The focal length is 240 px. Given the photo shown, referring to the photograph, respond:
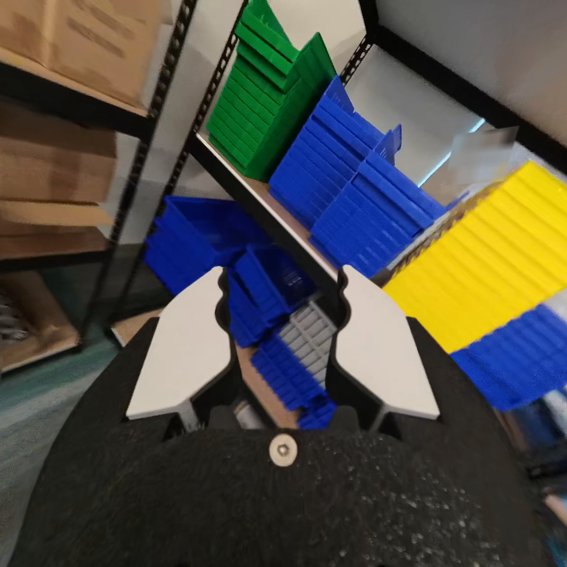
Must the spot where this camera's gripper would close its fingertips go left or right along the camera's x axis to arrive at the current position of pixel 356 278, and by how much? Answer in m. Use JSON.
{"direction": "right", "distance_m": 0.034}

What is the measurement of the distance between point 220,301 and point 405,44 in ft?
4.350

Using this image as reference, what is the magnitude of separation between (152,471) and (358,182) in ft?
2.029

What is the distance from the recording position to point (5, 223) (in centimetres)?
61.9

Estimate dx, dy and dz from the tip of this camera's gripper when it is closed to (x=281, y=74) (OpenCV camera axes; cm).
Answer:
(-0.5, -49.2, 42.7)

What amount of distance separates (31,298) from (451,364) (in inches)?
55.76

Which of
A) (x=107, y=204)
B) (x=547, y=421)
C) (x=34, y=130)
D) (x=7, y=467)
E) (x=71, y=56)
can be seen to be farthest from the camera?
(x=107, y=204)

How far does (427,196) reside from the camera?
0.495m

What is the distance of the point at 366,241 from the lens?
578 mm

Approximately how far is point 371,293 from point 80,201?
88.9 cm

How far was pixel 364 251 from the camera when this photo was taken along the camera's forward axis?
58.5 cm

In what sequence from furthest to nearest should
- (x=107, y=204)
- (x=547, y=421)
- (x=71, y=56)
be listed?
(x=107, y=204)
(x=547, y=421)
(x=71, y=56)

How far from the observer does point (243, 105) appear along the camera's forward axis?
0.658 m

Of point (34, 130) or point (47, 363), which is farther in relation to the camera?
point (47, 363)

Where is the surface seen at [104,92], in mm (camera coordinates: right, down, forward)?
(-388, -414, 515)

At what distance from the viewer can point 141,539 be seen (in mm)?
39

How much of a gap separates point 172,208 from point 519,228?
87.4 centimetres

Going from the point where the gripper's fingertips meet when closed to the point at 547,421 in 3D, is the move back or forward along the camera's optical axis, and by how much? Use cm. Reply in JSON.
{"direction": "forward", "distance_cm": 49.0}

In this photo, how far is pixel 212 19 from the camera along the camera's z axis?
1.046m

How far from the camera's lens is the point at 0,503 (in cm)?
76.0

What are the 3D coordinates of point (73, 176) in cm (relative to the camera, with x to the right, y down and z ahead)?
(-54.2, -27.8, 61.5)

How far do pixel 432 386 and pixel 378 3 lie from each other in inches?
51.84

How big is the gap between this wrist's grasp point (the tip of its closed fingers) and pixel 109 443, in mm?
108

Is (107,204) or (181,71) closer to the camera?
(181,71)

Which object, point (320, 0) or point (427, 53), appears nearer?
point (427, 53)

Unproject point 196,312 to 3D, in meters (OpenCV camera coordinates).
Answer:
(-0.034, 0.011, 0.094)

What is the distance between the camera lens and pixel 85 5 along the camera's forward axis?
414 mm
